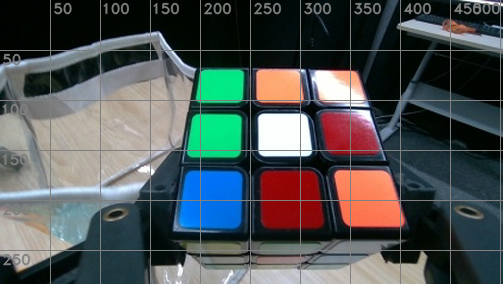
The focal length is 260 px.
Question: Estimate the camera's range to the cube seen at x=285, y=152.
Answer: ~7.3 centimeters.

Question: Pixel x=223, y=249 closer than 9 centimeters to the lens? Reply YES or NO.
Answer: YES.

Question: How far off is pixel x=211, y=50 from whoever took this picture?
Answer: ~153.4 centimeters.

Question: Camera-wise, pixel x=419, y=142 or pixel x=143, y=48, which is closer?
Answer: Pixel x=143, y=48.

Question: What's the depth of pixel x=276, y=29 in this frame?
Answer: ~146.0 centimeters.

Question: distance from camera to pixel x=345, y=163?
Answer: ~7.2 centimeters.

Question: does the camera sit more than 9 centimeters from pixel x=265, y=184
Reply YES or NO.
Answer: NO.

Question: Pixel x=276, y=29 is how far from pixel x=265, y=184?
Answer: ~154.5 centimeters.

